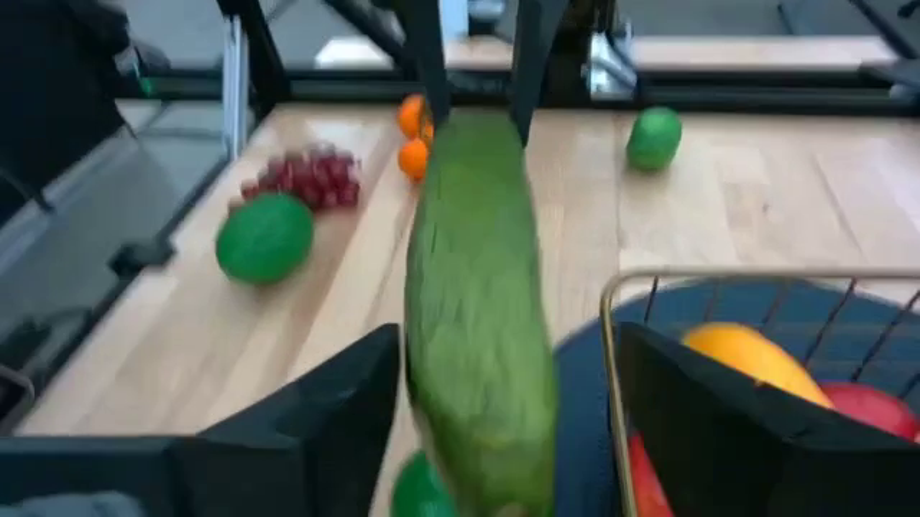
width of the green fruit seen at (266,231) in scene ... 81 millimeters
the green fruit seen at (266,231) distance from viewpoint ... 366 millimeters
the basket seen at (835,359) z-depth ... 305 millimeters
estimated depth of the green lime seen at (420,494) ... 224 millimeters
